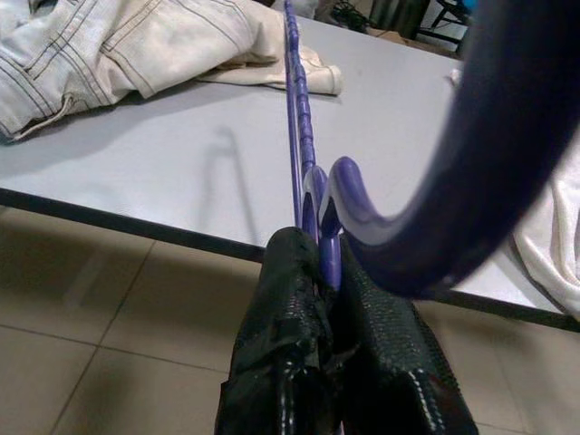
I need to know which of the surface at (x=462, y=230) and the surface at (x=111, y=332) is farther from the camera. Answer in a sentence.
That would be the surface at (x=111, y=332).
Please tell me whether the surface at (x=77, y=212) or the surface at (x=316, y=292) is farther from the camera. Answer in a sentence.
The surface at (x=77, y=212) is further.
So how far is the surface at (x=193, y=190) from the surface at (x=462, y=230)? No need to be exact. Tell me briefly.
Best guess: 228 mm.
